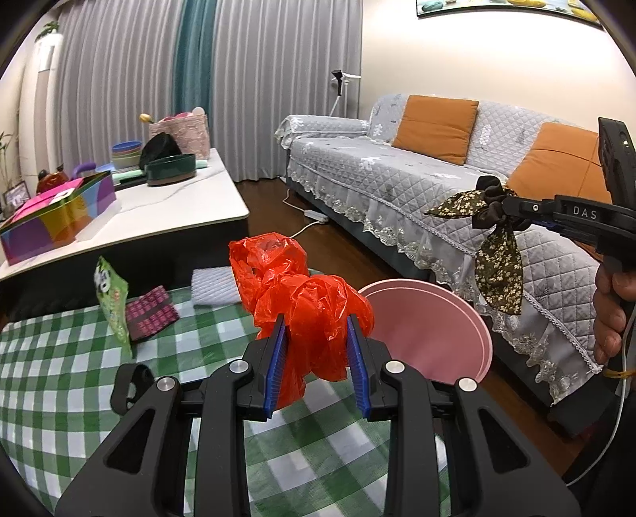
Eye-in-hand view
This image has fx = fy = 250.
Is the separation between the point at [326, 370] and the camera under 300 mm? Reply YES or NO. YES
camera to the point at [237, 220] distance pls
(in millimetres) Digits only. 326
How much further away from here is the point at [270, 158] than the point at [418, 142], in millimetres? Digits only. 880
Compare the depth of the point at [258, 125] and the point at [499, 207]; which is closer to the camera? point at [499, 207]
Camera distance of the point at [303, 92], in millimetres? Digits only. 1853
